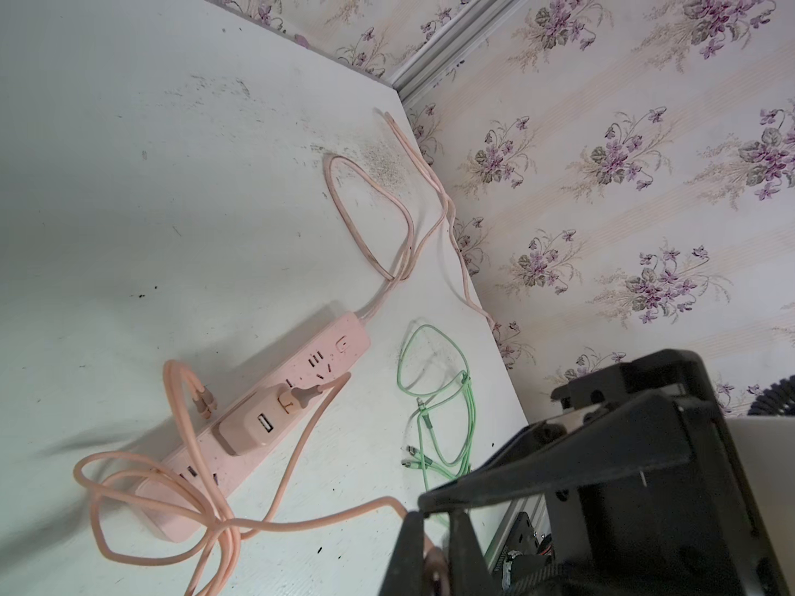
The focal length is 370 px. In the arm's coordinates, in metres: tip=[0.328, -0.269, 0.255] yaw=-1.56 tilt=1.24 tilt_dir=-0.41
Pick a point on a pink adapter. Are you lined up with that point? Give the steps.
Pink adapter: at (248, 433)
Spot straight below the gripper: (138, 555)
Offset right in the image ≈ 0.019 m
Offset up in the image ≈ 0.062 m
Image right, in the arm's axes = (cos(yaw), sin(yaw)) = (cos(-1.56), sin(-1.56)) = (0.011, -1.000)
Image up, in the arm's axes = (-sin(yaw), cos(yaw)) = (1.000, 0.011)
Move = offset right × image right + offset up × image up = 0.019 × (0.011, -1.000) + 0.062 × (1.000, 0.011) = (0.062, -0.018) m
New position = tip + move = (0.328, -0.269) + (0.062, -0.018) = (0.390, -0.287) m
Distance to move = √(0.062² + (-0.018)²) = 0.065 m
Lined up (within 0.02 m)? 0.065 ≥ 0.02, so no
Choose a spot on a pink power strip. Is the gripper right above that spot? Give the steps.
Pink power strip: at (318, 362)
Spot straight below the gripper: (138, 555)
Offset right in the image ≈ 0.082 m
Offset up in the image ≈ 0.146 m
Image right, in the arm's axes = (cos(yaw), sin(yaw)) = (cos(-1.56), sin(-1.56)) = (0.011, -1.000)
Image up, in the arm's axes = (-sin(yaw), cos(yaw)) = (1.000, 0.011)
Move = offset right × image right + offset up × image up = 0.082 × (0.011, -1.000) + 0.146 × (1.000, 0.011) = (0.147, -0.080) m
New position = tip + move = (0.328, -0.269) + (0.147, -0.080) = (0.475, -0.349) m
Distance to move = √(0.147² + (-0.080)²) = 0.167 m
Lined up (within 0.02 m)? 0.167 ≥ 0.02, so no
